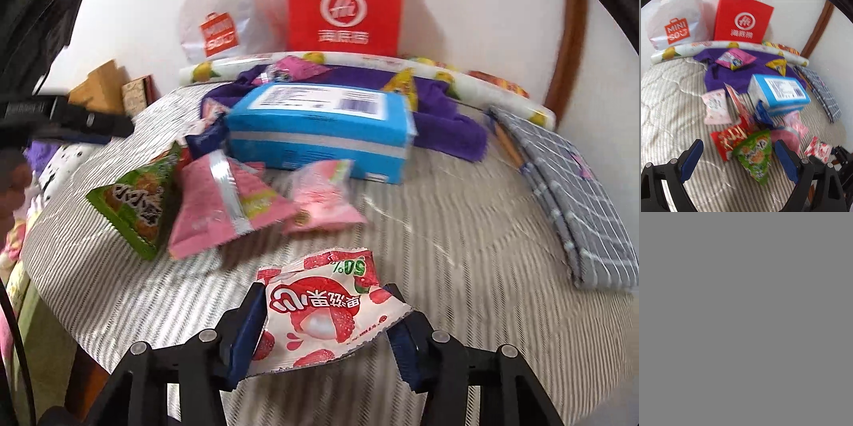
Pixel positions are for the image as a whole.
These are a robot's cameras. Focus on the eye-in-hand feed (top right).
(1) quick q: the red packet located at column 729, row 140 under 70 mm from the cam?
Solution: No.
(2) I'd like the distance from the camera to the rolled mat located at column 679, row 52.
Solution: 26.2 cm.
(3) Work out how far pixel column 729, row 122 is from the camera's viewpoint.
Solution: 19.8 cm.
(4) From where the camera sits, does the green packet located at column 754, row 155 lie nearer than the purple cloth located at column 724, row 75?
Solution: Yes.
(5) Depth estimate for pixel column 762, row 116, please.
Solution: 17.7 cm.
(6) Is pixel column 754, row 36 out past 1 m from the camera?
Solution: No.
